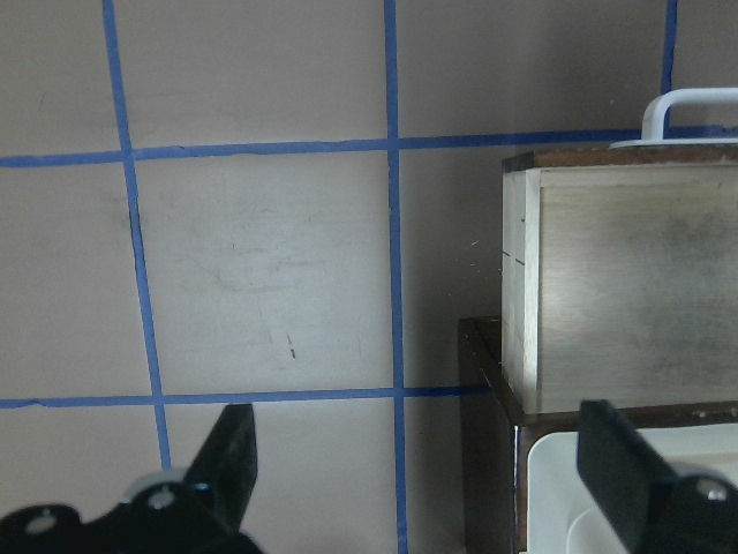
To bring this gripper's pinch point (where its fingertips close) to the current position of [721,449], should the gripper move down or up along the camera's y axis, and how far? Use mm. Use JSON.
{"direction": "down", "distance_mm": 60}

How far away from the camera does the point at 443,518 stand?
0.558m

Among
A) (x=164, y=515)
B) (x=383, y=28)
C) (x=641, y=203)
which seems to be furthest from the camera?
(x=383, y=28)

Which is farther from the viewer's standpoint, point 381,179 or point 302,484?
point 302,484

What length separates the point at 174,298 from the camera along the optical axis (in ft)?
1.678

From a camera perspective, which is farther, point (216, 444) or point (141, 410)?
point (141, 410)

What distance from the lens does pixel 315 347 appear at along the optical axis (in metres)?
0.521

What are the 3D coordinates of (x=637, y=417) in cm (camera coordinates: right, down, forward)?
(14.7, 8.1, 30.7)

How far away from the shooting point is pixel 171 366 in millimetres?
526

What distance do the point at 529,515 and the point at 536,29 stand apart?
38.3cm

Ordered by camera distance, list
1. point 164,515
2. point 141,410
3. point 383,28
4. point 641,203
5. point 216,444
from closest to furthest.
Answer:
point 164,515
point 216,444
point 641,203
point 383,28
point 141,410

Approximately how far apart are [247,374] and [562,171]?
1.164ft

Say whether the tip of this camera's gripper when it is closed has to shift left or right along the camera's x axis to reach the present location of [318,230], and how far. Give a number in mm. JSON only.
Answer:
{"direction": "left", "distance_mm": 66}

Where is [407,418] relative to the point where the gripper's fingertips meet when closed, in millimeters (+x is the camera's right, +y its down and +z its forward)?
(18, 103, 376)

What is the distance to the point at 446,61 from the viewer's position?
466mm

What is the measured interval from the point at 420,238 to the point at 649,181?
19.9 centimetres

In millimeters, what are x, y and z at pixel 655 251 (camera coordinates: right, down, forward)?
(192, -17, 373)

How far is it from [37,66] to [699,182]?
1.771ft

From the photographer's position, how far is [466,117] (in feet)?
1.561

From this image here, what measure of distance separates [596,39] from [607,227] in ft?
0.639

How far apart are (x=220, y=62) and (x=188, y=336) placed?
253mm

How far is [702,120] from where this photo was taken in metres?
0.476

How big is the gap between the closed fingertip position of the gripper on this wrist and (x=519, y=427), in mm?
172

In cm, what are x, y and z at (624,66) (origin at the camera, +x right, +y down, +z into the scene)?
(21.3, -18.1, 46.6)

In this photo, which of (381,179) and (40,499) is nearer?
(381,179)

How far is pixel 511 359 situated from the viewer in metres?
0.378

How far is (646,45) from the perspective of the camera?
0.463 m
